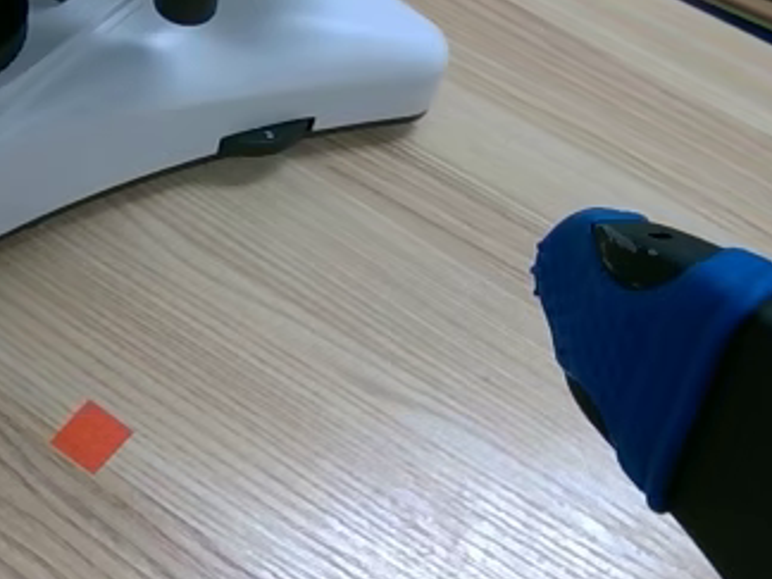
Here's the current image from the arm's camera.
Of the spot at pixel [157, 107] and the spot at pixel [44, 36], the spot at pixel [44, 36] is higher.
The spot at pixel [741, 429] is 220 millimetres above the table.
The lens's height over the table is 293 millimetres.
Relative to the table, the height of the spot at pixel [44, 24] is 76 millimetres.
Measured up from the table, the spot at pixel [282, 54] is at 52 millimetres.
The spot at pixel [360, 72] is 42 millimetres above the table.
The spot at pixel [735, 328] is 226 millimetres above the table.
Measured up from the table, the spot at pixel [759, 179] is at 0 millimetres.
